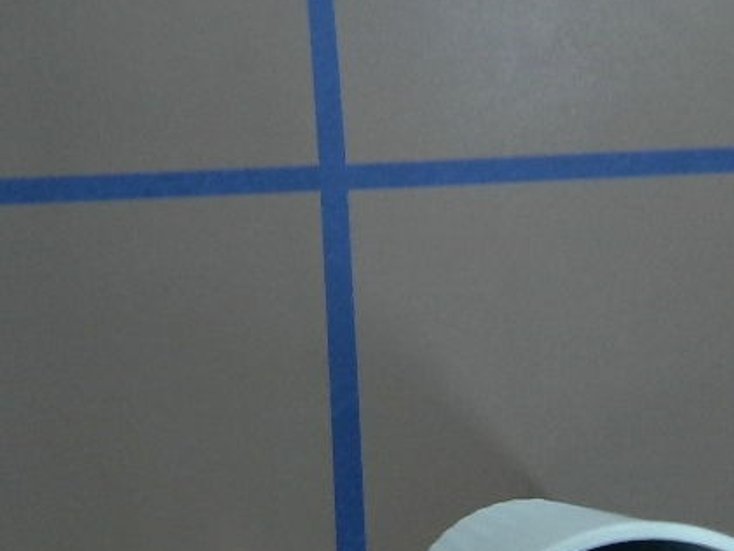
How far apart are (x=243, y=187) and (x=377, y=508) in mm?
123

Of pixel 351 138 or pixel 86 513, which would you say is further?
pixel 351 138

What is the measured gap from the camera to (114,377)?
0.278 metres

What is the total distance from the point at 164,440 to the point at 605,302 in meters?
0.163

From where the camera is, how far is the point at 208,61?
0.304 metres

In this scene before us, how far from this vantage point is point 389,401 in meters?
0.280

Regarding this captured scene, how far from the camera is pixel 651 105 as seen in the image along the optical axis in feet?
1.005

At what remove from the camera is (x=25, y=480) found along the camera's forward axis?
0.887ft

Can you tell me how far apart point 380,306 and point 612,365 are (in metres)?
0.085

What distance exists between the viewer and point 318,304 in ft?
0.940

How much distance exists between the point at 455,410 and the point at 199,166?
12.7 cm

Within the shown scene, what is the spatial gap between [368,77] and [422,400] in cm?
12.2

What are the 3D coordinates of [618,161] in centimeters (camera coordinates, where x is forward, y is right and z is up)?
(30.1, 9.3, 4.2)

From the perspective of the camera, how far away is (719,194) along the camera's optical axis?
0.300 meters

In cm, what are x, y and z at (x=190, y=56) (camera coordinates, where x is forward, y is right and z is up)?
(30.4, -6.6, 8.2)

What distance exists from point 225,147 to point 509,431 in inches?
5.69

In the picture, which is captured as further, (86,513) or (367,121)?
(367,121)

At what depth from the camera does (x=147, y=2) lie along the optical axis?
1.010ft

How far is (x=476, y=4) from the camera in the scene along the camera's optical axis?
0.313 metres

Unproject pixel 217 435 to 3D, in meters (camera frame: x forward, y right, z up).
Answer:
(0.276, -0.052, -0.055)
